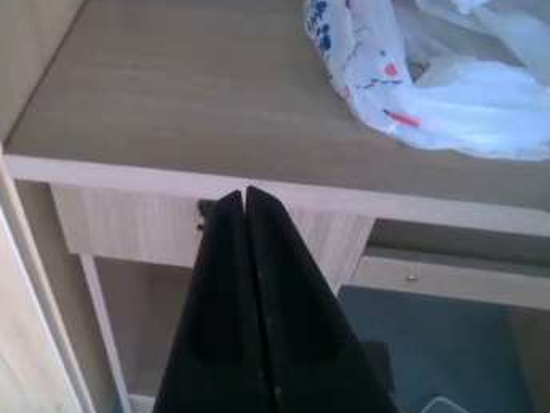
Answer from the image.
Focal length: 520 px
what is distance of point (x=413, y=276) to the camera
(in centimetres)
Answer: About 56.0 cm.
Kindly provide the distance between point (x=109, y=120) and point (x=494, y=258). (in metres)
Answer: 0.399 m or so.
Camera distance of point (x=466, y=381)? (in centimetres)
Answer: Looks like 119.2 cm.
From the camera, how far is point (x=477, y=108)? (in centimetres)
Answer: Its depth is about 43.5 cm.
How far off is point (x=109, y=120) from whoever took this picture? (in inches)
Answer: Maybe 18.3 in.
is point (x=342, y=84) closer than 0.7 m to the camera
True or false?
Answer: True.
